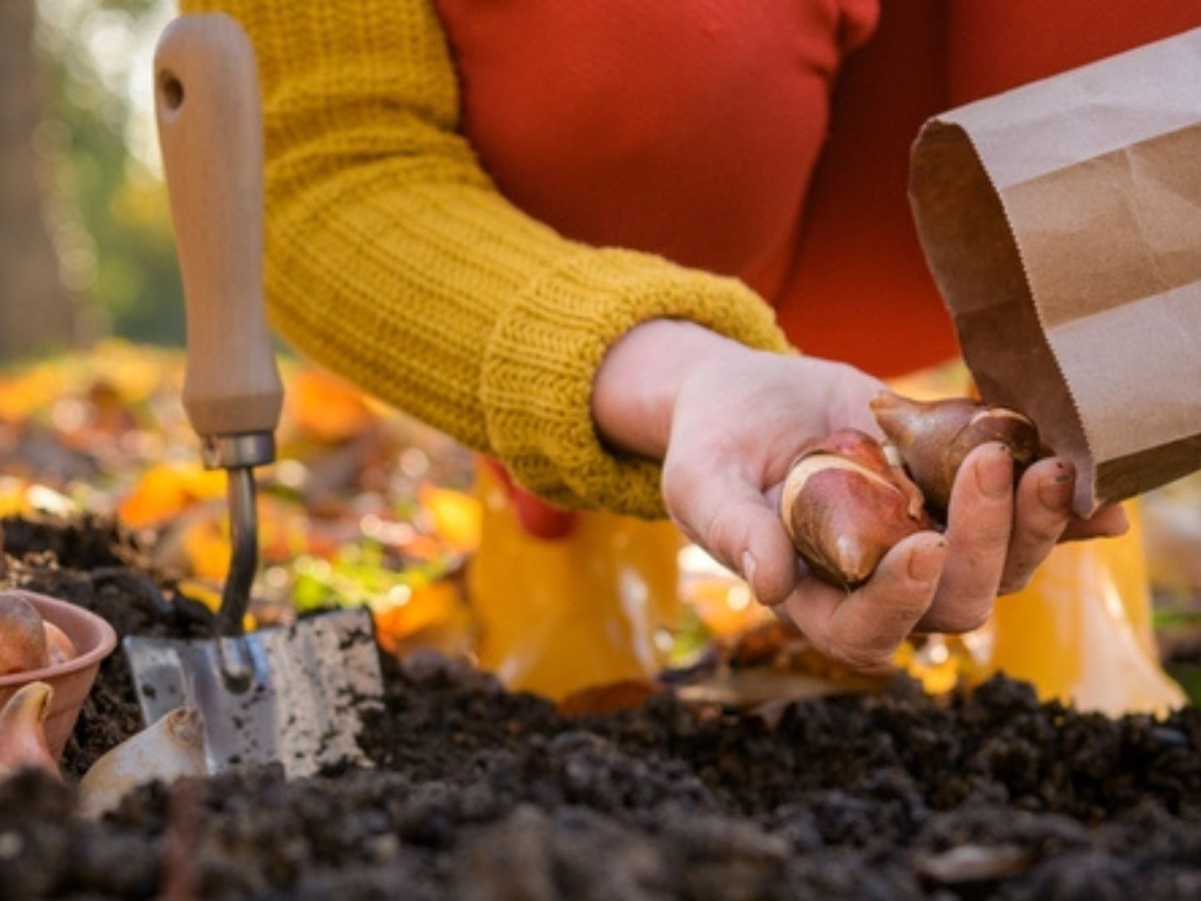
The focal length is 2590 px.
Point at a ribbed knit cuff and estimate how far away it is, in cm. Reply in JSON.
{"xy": [569, 363], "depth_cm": 79.7}
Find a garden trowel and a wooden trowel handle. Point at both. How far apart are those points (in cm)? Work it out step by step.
Garden trowel: pixel (238, 429), depth ≈ 82.7 cm
Wooden trowel handle: pixel (216, 220), depth ≈ 81.6 cm
Difference across the image ≈ 6.6 cm
Depth difference = 82.7 − 81.6 = 1.1 cm
Total distance = √(difference across the image² + depth difference²) = √(6.6² + 1.1²) = 6.7 cm
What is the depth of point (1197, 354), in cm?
67.8
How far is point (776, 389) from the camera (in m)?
0.74
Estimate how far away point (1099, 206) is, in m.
0.69
